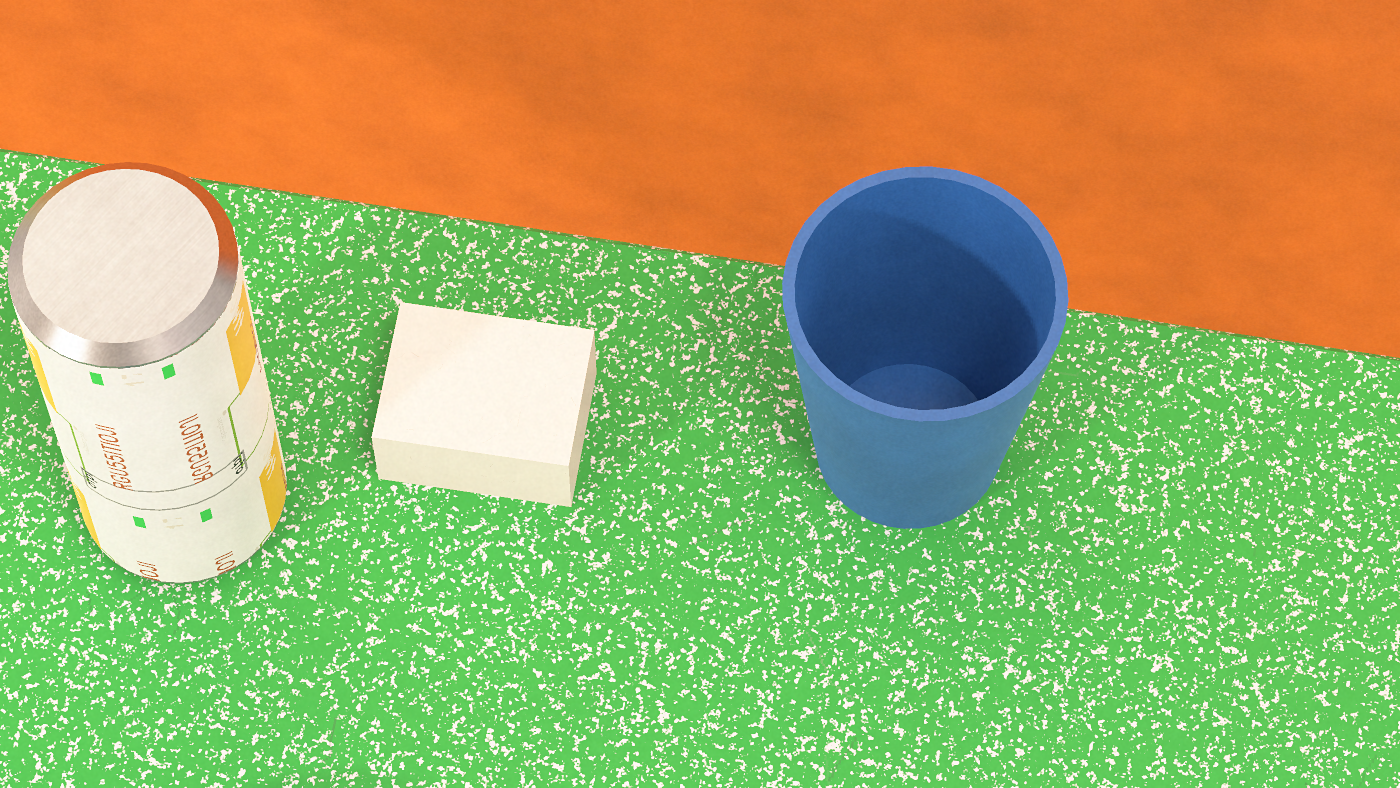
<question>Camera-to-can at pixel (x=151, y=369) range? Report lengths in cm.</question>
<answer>94.1 centimeters</answer>
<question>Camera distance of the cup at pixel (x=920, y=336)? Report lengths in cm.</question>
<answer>106.7 centimeters</answer>
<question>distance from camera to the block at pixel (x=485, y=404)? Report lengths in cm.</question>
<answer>104.9 centimeters</answer>
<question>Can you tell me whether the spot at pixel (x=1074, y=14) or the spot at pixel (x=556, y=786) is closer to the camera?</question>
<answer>the spot at pixel (x=556, y=786)</answer>
